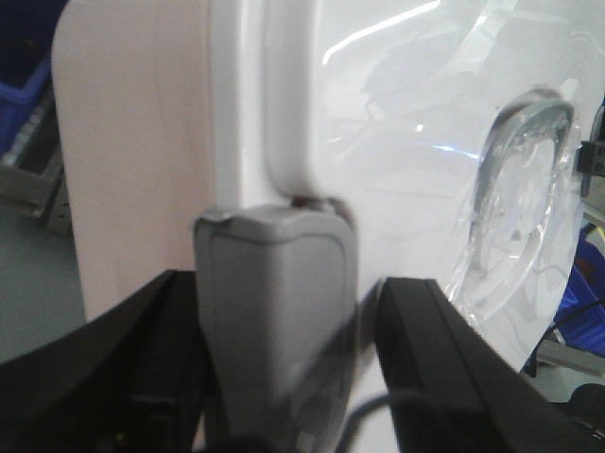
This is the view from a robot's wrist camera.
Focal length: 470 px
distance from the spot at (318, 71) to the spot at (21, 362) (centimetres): 7
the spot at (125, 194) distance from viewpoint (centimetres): 12
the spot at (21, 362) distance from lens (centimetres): 7
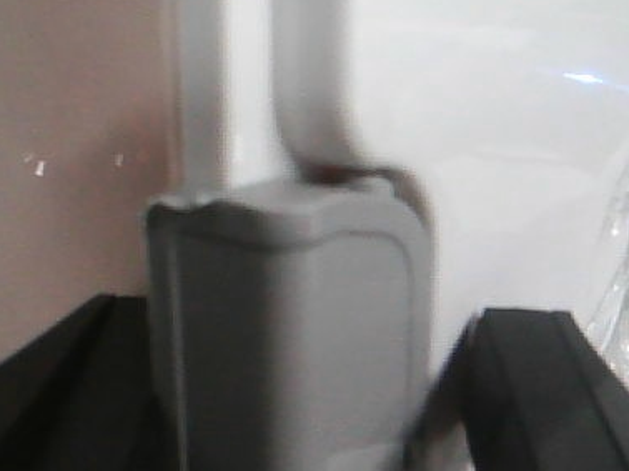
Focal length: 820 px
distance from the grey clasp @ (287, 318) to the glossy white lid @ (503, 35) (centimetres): 6
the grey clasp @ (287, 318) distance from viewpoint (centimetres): 9
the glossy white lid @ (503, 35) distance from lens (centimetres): 12
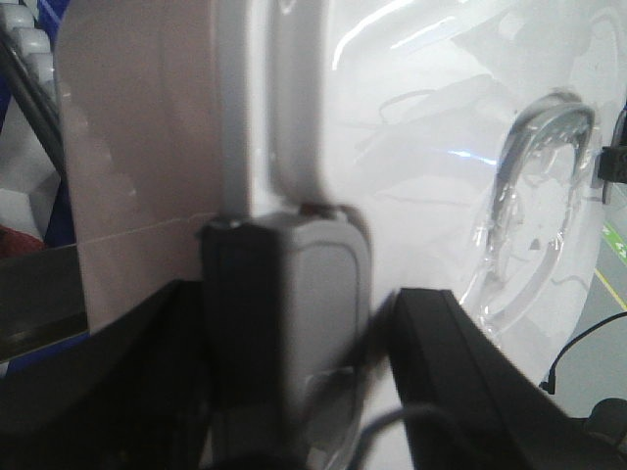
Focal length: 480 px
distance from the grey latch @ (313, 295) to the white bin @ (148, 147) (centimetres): 5
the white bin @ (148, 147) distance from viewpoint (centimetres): 10
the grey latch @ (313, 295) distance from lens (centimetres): 9
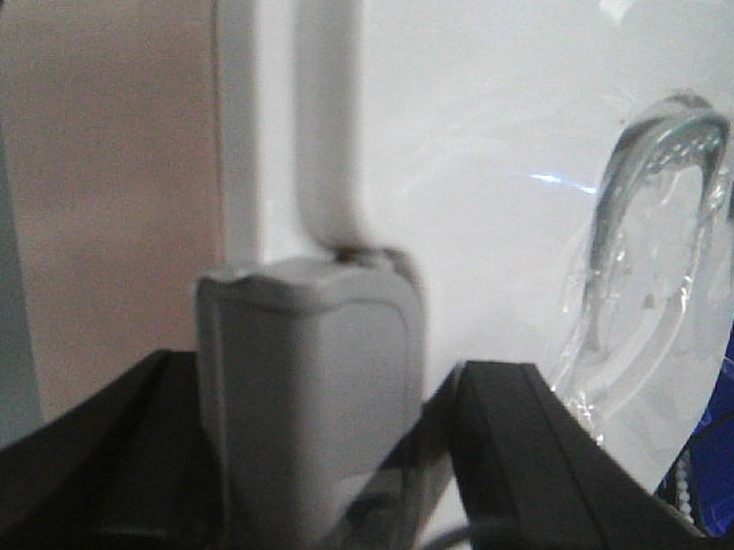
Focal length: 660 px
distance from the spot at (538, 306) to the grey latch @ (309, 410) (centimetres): 9
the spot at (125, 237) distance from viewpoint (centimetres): 11
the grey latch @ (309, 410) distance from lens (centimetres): 9
